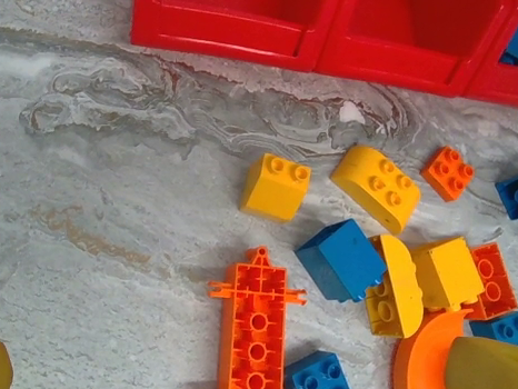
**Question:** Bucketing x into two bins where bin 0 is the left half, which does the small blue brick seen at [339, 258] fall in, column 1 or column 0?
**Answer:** Column 1.

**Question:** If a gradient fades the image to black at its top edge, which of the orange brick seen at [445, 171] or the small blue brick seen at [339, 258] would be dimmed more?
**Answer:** The orange brick.

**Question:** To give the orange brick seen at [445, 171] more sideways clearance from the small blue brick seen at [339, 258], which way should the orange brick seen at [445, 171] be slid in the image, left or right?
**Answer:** Right.

